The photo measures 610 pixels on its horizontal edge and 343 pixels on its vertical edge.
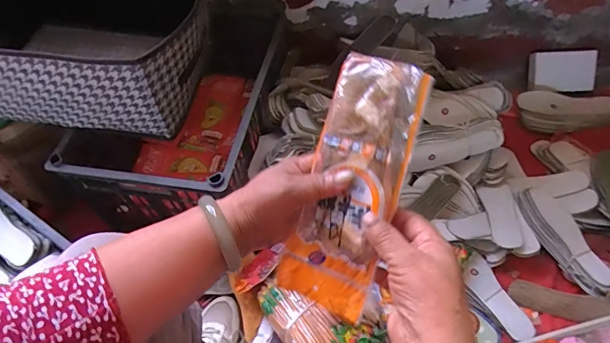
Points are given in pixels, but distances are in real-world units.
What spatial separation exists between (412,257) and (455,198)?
60.9cm

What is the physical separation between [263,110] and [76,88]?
335 millimetres

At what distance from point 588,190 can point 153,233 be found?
90.5 cm

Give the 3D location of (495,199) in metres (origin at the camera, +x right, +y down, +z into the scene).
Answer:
(0.418, 0.062, 0.903)

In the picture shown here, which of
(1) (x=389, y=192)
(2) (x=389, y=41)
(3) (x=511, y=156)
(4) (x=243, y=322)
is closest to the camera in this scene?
(1) (x=389, y=192)

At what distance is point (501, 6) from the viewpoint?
0.987 m

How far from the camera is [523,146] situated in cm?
102.1

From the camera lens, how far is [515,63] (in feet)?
3.717

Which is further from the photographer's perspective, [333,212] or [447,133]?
[447,133]

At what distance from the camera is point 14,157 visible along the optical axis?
33.58 inches

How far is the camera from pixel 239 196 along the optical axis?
371mm

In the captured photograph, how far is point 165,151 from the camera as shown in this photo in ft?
3.169

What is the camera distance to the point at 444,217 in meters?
0.846

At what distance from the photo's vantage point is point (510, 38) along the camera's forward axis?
3.507 ft

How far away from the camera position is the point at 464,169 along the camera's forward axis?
897mm

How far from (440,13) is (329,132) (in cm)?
78.4

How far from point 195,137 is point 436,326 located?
817mm

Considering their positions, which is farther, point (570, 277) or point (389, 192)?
point (570, 277)

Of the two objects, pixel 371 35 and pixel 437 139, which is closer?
pixel 437 139

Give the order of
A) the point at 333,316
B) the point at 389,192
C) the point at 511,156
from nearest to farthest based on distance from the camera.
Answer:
the point at 389,192 → the point at 333,316 → the point at 511,156

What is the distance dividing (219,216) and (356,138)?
0.141m

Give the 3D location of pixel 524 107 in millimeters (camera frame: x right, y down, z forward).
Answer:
(552, -161, 1037)

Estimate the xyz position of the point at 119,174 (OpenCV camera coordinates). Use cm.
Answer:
(-32.6, 0.6, 72.4)
